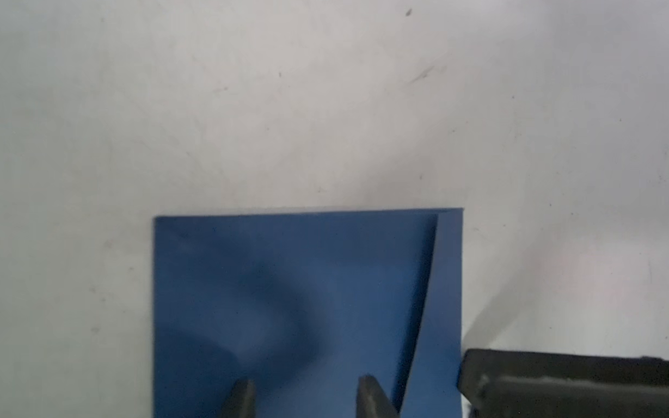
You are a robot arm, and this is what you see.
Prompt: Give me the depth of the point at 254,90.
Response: 9.7 cm

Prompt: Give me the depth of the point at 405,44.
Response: 13.0 cm

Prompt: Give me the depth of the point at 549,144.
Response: 18.6 cm

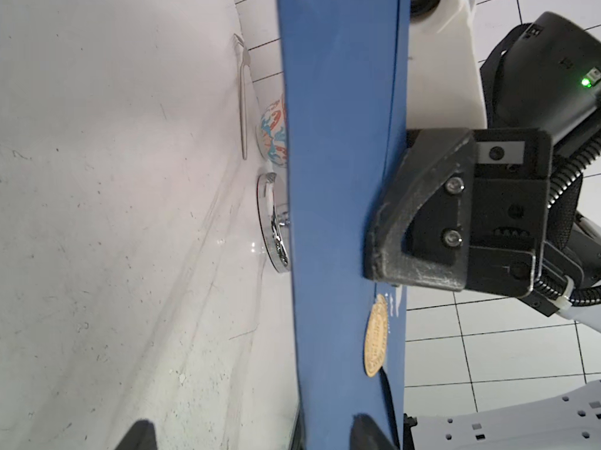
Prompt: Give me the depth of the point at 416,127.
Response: 20.1 cm

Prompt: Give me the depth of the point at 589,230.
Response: 31.1 cm

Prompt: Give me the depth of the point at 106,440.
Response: 19.5 cm

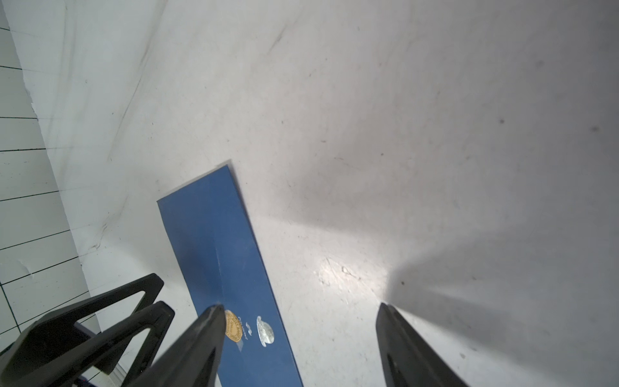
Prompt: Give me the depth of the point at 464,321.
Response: 8.9 cm

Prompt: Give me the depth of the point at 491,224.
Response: 7.8 cm

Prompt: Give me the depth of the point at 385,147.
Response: 9.0 cm

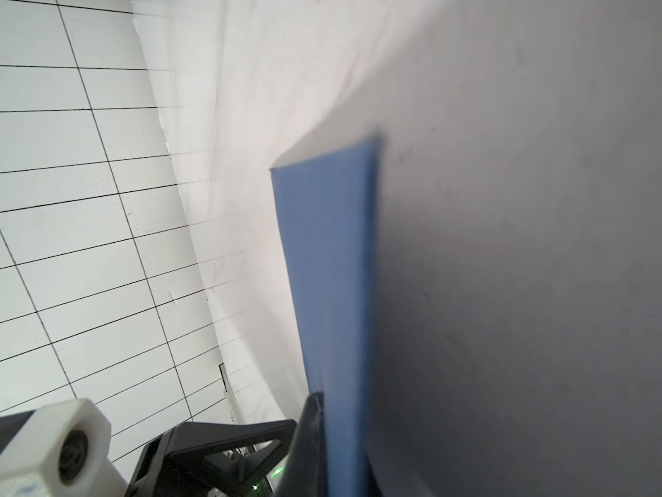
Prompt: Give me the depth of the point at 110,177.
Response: 51.4 cm

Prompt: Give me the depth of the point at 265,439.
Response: 16.8 cm

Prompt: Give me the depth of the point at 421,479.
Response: 8.3 cm

